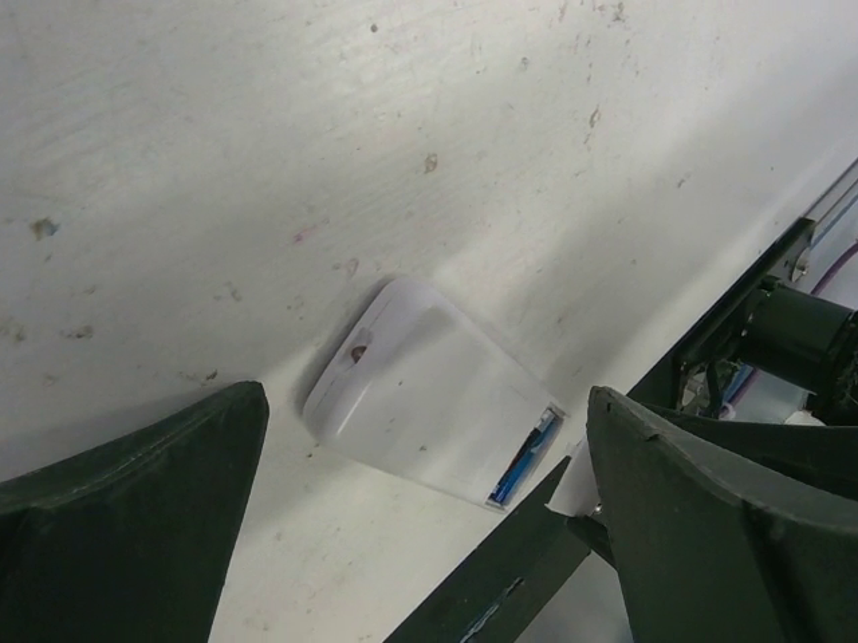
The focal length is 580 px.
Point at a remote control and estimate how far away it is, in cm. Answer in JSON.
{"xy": [421, 389], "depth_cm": 16.9}
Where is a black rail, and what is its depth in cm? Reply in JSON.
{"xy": [823, 205], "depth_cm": 46.7}
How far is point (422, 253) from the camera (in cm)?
17.4
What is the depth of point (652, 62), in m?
0.217
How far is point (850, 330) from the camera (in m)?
0.362
